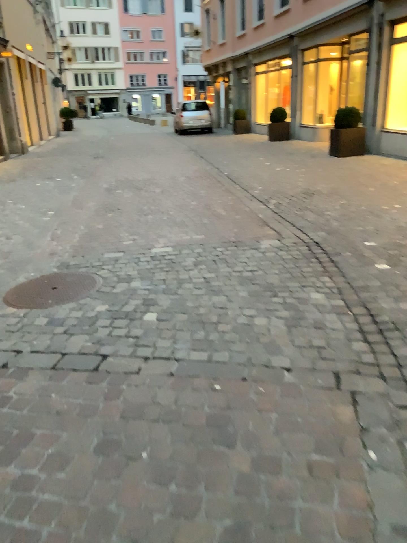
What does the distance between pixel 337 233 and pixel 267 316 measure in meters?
1.92

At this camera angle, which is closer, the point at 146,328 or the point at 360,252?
the point at 146,328

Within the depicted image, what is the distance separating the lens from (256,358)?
7.72ft

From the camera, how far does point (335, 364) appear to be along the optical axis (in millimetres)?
2277

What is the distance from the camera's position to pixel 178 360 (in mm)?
2361

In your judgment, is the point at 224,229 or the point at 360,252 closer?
the point at 360,252

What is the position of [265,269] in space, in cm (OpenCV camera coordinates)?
(49, 3, 356)

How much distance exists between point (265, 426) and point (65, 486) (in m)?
0.79

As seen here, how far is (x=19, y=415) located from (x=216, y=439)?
2.92 ft

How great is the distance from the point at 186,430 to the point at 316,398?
603 mm

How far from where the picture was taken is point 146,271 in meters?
3.64

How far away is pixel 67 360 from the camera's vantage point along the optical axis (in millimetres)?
2414

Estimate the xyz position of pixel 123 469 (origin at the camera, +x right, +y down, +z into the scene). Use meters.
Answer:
(-0.29, 0.74, 1.65)

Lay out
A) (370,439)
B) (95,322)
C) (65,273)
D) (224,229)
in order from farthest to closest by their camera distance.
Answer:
(224,229)
(65,273)
(95,322)
(370,439)

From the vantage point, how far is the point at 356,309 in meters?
2.87

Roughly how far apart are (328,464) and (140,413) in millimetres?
795

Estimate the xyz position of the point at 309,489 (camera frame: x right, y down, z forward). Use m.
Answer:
(0.36, 0.76, 1.54)

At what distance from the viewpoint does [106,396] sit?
208 cm

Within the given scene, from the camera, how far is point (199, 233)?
453 cm

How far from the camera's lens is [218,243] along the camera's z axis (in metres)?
4.23

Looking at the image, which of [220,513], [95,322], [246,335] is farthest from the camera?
[95,322]

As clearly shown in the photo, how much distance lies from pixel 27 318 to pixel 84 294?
0.44 m

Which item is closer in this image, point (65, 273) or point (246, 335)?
point (246, 335)
